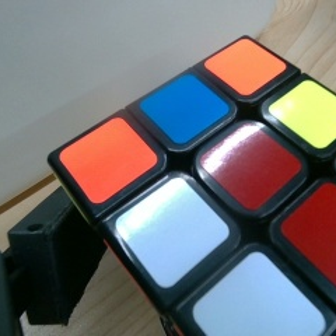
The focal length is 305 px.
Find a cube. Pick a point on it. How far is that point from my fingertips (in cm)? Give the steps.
Where the fingertips would meet: at (224, 188), depth ≈ 11.4 cm
Cube: at (252, 184), depth ≈ 5.0 cm
Ahead = object depth − fingertip depth = 5.0 − 11.4 = -6.4 cm
Right of the fingertips ≈ -0.1 cm
Down from the fingertips ≈ -0.5 cm
Straight-line distance = √(ahead² + right² + down²) = √((-6.4)² + (-0.1)² + (-0.5)²) = 6.4 cm
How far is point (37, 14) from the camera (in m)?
0.09
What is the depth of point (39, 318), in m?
0.06
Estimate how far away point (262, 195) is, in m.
0.05
